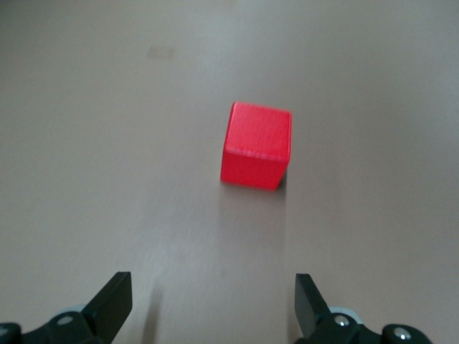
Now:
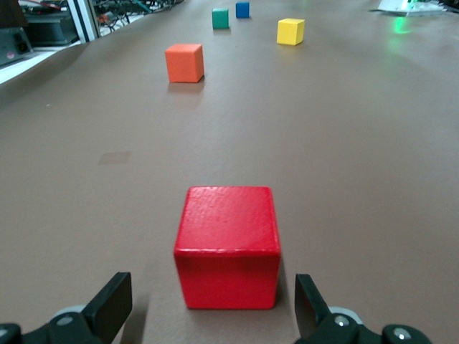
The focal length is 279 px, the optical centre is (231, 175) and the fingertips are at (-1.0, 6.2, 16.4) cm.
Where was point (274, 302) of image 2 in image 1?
[277, 186]
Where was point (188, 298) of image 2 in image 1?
[223, 175]
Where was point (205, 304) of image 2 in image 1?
[233, 180]
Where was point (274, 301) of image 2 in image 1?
[277, 186]
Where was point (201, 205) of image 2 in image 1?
[242, 118]
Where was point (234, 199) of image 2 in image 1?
[265, 117]
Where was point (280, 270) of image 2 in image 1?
[285, 170]
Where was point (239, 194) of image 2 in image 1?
[268, 114]
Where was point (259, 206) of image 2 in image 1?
[280, 125]
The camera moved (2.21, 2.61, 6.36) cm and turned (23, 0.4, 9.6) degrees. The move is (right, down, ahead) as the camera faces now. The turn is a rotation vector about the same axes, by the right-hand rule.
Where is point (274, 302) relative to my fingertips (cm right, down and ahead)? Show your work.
In image 1: (277, 186)
Lens distortion: small
With the camera's turn undone = (277, 186) rotated by (-23, -0.4, -9.6) degrees = (291, 297)
Shift in x = 291 - 274 = 17 px
Pixels from centre = 291 - 231 = 60 px
Depth = (focal length * move right - pixels from centre * move ahead) / shift = (279 * 2.21 - 60 * 6.36) / 17 = (616.59 - 381.6) / 17 = 234.99 / 17 = 13.8 cm
Right of the camera = (x - centre x) * depth / focal length = (274 - 231) * 13.8 / 279 = 2.1 cm
Down from the camera = (y - centre y) * depth / focal length = (302 - 175) * 13.8 / 279 = 6.3 cm
From the fingertips = (right, down, depth) - fingertips = (2.1, 6.3, 13.8) - (-1.0, 6.2, 16.4) = (3.1, 0.1, -2.6) cm
Would the fingertips close on that exact spot? maybe
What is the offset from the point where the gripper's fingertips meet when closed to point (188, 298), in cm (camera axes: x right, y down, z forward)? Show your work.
In image 1: (223, 175)
Lens distortion: small
With the camera's turn undone = (223, 175) rotated by (-23, -0.4, -9.6) degrees = (230, 295)
Shift in x = 230 - 188 = 42 px
Pixels from centre = 230 - 231 = -1 px
Depth = (focal length * move right - pixels from centre * move ahead) / shift = (279 * 2.21 - (-1) * 6.36) / 42 = (616.59 - (-6.36)) / 42 = 622.95 / 42 = 14.8 cm
Right of the camera = (x - centre x) * depth / focal length = (188 - 231) * 14.8 / 279 = -2.3 cm
Down from the camera = (y - centre y) * depth / focal length = (298 - 175) * 14.8 / 279 = 6.5 cm
From the fingertips = (right, down, depth) - fingertips = (-2.3, 6.5, 14.8) - (-1.0, 6.2, 16.4) = (-1.3, 0.3, -1.6) cm
Would the fingertips close on that exact spot? yes
